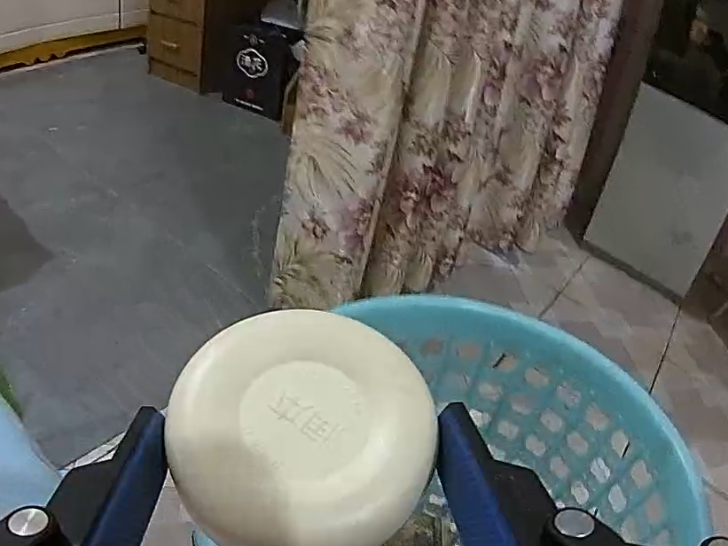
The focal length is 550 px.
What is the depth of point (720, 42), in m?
0.923
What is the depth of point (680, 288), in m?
1.218
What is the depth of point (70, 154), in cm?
149.6
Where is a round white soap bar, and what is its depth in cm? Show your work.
Location: (300, 440)
Edges: (165, 441), (437, 441)
Size in the image = 437 - 165 = 272 px
Physical size: about 5.6 cm
Depth = focal length * physical size / size in the image = 550 * 5.6 / 272 = 11.3 cm
